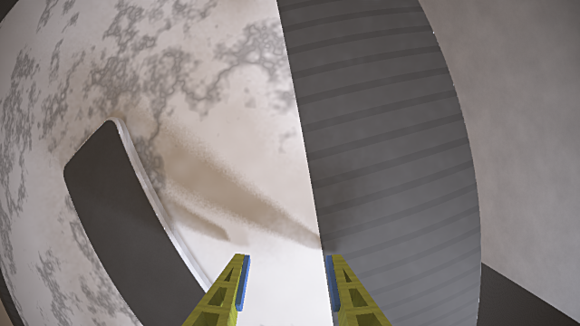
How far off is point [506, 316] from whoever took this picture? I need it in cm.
approx. 94.4 cm
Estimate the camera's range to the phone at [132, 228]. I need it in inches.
approx. 4.4 in
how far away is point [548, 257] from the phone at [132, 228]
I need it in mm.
approx. 594 mm
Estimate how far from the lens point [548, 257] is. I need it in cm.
approx. 24.2 cm
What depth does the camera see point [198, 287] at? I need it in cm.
approx. 11.1 cm
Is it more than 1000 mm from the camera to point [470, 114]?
no
